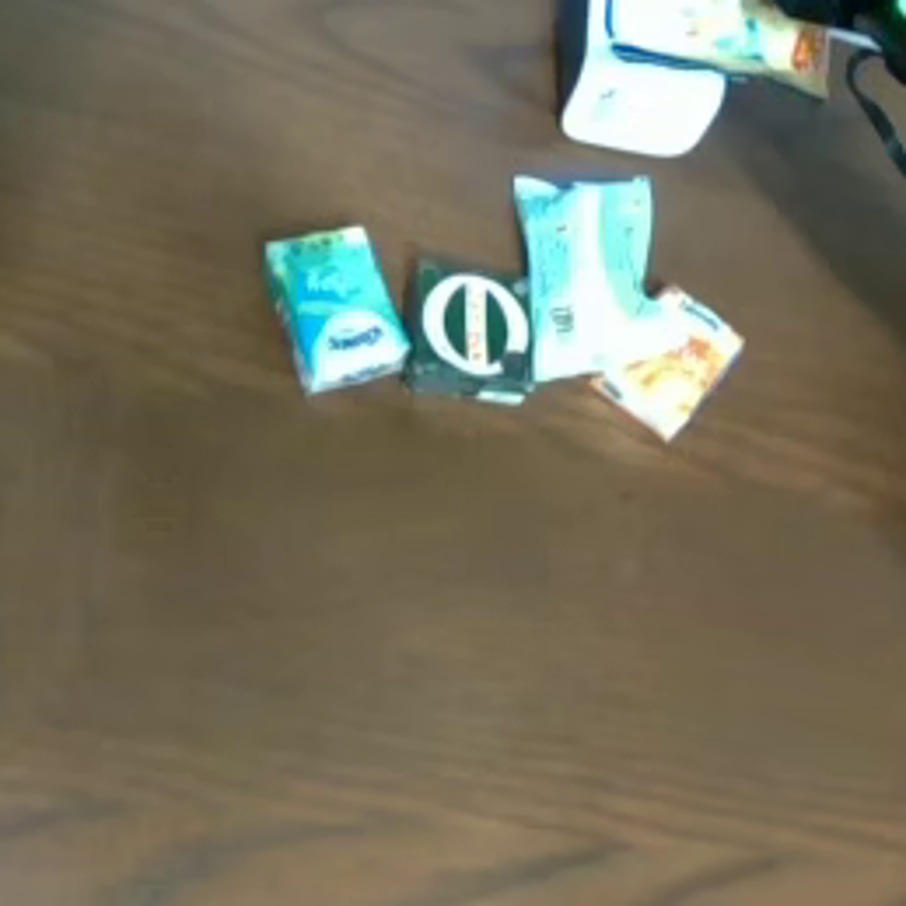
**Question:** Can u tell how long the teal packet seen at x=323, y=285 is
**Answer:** It comes to about 76 mm.

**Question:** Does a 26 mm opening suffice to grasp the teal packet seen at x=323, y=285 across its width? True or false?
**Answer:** False.

